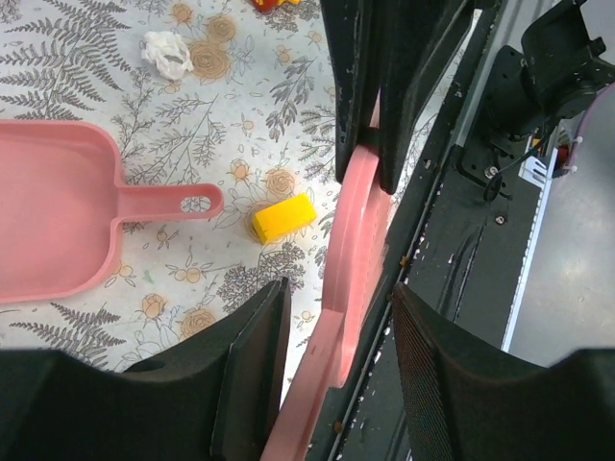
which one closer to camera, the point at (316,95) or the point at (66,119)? the point at (66,119)
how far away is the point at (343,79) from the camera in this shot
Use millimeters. 133mm
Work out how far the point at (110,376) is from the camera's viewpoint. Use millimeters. 45mm
